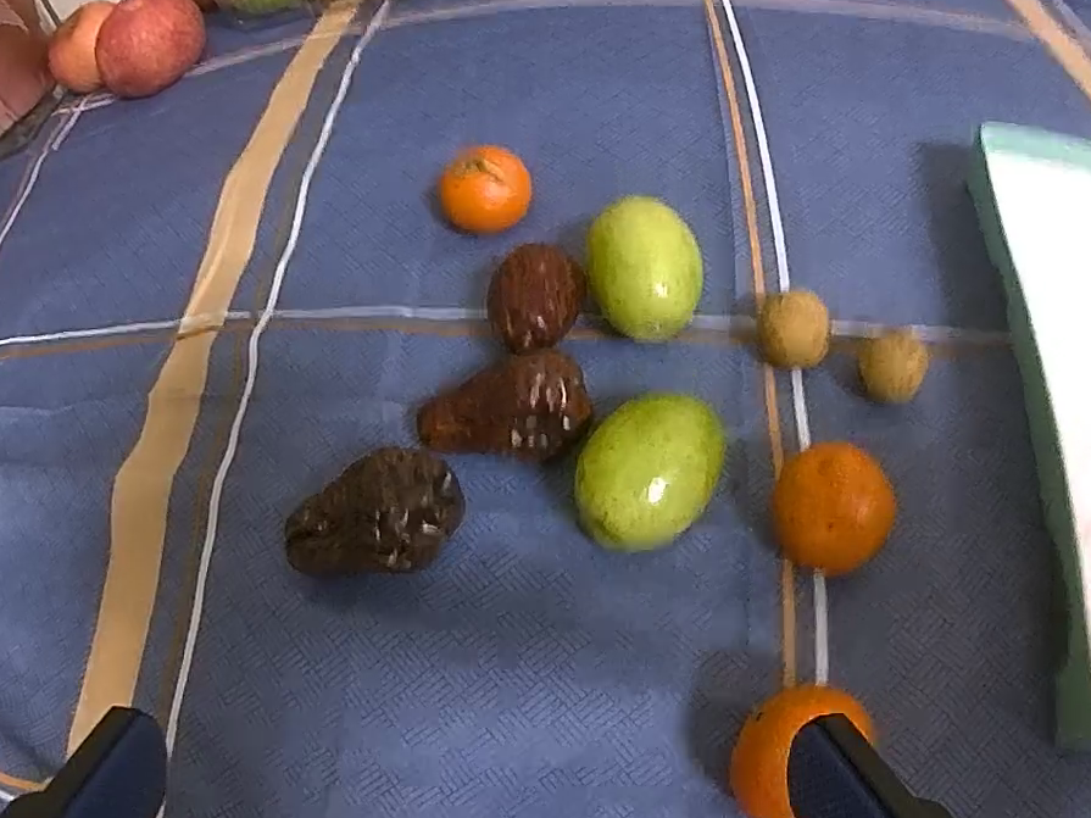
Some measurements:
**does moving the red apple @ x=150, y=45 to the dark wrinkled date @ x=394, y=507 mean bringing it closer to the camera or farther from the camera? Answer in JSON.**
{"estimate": "closer"}

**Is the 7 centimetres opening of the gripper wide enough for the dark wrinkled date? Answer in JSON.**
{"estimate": true}

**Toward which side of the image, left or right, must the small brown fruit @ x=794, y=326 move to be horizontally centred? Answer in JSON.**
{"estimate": "left"}

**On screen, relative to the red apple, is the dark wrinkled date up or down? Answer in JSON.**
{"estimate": "down"}

